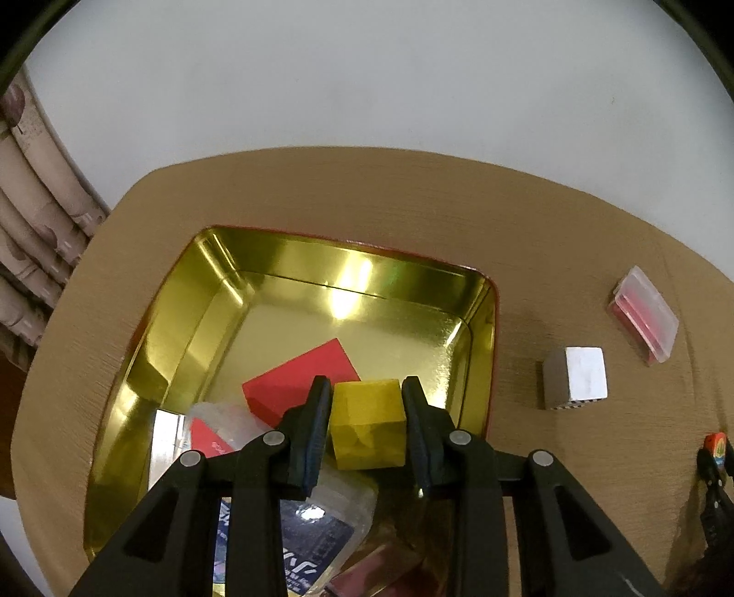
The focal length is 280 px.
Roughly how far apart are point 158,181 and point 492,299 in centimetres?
42.1

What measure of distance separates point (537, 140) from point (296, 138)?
254 mm

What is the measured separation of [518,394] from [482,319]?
5.1 cm

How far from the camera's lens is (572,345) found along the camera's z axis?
5.71 inches

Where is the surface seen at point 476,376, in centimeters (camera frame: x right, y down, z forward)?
(5.3, 3.1, 12.3)

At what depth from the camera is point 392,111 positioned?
21.9cm

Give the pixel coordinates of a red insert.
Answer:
(645, 315)

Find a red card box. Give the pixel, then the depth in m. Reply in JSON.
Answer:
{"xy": [301, 377], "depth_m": 0.131}

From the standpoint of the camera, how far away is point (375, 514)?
0.364ft

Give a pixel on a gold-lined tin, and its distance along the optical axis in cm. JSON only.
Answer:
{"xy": [285, 271], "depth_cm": 16.8}

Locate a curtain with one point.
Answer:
(28, 221)

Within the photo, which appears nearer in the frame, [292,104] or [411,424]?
[411,424]

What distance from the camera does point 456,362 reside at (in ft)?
0.476

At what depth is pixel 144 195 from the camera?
0.885 ft

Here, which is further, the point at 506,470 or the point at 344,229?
the point at 344,229

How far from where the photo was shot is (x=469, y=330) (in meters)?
0.152

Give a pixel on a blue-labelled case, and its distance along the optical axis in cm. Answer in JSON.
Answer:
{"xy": [294, 542], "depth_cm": 7.3}

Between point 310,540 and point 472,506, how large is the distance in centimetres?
6.2

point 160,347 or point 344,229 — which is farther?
point 344,229

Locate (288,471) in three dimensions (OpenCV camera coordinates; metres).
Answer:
(-0.022, 0.046, 0.068)

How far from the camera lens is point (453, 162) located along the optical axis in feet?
0.767

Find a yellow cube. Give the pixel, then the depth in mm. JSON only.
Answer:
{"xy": [368, 423], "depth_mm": 101}

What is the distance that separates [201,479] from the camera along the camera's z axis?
5.8cm
